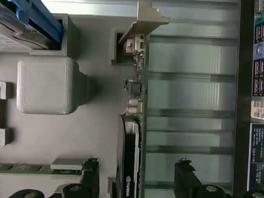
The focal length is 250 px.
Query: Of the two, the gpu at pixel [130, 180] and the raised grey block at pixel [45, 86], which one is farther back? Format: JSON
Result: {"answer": "gpu"}
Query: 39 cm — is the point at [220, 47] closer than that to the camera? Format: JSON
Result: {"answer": true}
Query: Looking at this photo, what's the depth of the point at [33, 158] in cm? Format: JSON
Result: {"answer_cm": 25.9}
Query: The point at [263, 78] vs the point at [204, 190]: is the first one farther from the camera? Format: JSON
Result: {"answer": true}
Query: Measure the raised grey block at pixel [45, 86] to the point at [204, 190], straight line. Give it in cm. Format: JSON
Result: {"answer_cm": 8.6}
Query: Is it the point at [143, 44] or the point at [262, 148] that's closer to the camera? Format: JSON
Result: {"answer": "point at [143, 44]"}
